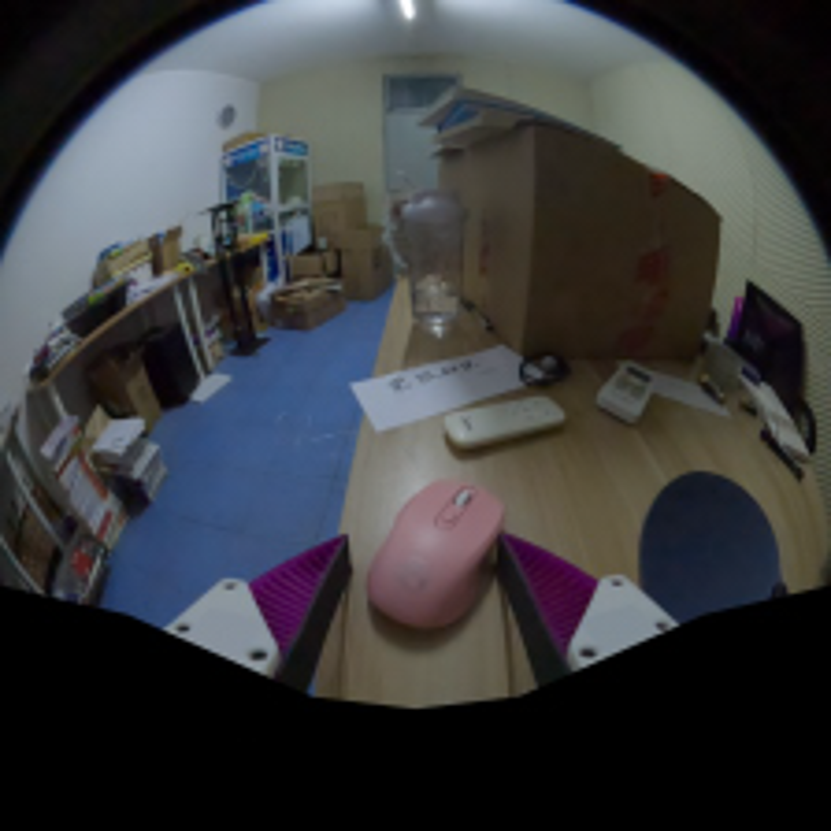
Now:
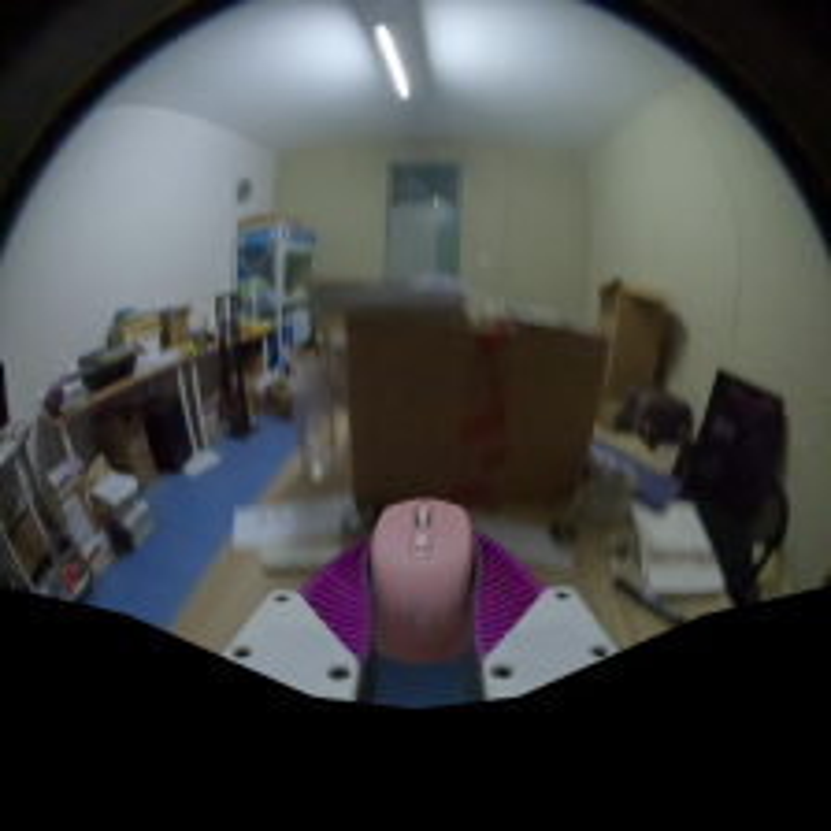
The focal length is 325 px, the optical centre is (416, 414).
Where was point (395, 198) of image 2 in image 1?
[391, 106]
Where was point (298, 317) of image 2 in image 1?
[297, 224]
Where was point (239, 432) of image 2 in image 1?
[246, 348]
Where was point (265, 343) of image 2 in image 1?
[263, 255]
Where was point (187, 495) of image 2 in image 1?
[201, 424]
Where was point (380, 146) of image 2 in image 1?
[372, 61]
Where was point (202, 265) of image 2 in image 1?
[189, 189]
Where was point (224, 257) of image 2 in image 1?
[211, 179]
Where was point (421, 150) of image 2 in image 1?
[417, 63]
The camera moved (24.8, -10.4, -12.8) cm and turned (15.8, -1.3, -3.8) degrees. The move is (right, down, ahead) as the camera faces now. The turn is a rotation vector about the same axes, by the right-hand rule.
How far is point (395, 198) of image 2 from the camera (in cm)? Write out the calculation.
In image 1: (391, 106)
Lens distortion: too large to triangulate
Estimated depth ≈ 321.6 cm
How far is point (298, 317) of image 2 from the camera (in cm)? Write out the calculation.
In image 1: (297, 224)
Lens distortion: too large to triangulate
Estimated depth ≈ 318.6 cm
